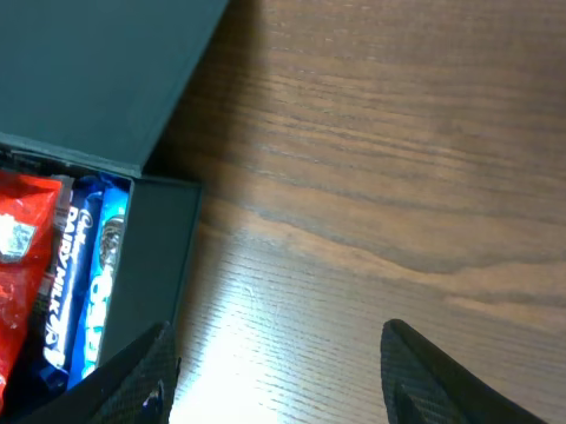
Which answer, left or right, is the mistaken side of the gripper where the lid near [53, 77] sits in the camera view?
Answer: right
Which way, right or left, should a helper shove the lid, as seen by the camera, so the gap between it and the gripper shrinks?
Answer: right
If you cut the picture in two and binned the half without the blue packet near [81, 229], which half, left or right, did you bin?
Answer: right
